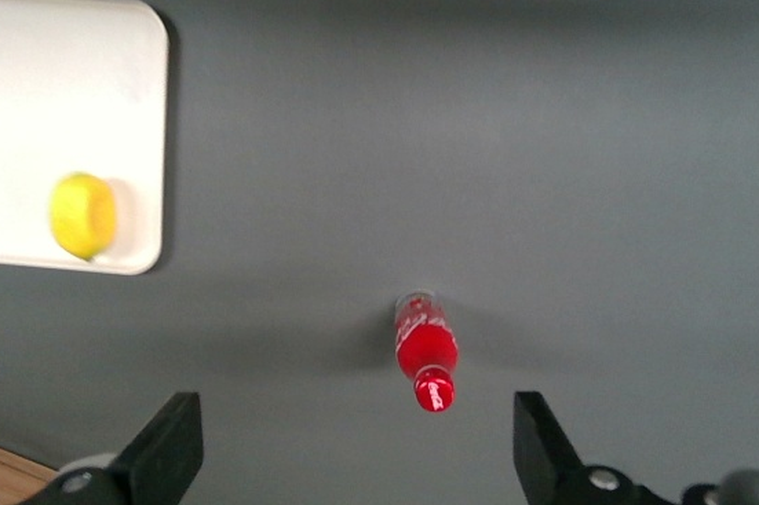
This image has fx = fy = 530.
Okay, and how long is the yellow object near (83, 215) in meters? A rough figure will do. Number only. 0.08
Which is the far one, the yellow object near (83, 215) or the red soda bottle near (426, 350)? yellow object
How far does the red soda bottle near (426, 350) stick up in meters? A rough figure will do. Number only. 0.19
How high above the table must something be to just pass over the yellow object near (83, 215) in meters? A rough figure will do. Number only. 0.05
